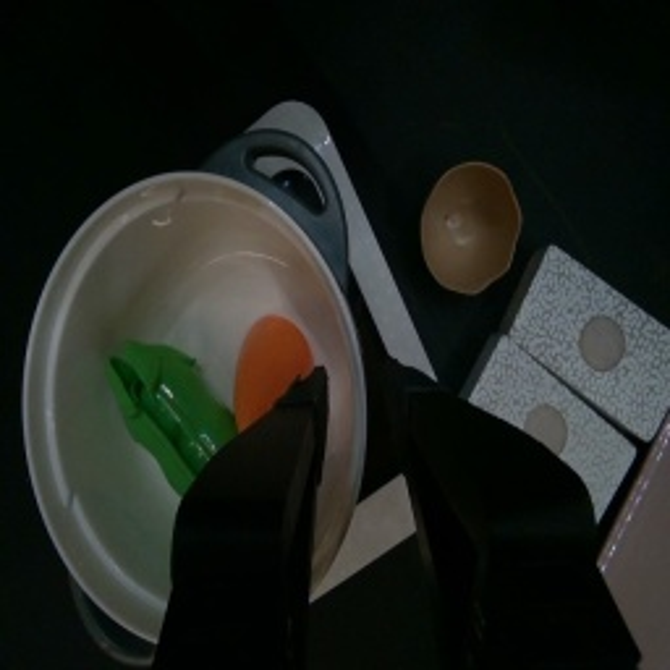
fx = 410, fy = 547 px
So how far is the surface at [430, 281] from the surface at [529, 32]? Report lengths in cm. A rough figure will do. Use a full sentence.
Between the surface at [430, 281] and the surface at [529, 32], the distance is 11 cm.
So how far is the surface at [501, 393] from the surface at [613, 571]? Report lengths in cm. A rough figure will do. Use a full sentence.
Between the surface at [501, 393] and the surface at [613, 571], the distance is 9 cm.
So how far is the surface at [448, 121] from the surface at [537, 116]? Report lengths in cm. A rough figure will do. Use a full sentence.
Between the surface at [448, 121] and the surface at [537, 116], the distance is 4 cm.
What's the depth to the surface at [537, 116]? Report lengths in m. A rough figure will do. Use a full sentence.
The surface at [537, 116] is at a depth of 0.21 m.
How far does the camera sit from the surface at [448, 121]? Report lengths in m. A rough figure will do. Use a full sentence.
The surface at [448, 121] has a depth from the camera of 0.21 m.
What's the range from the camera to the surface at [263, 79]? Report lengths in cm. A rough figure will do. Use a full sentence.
The surface at [263, 79] lies at roughly 22 cm from the camera.
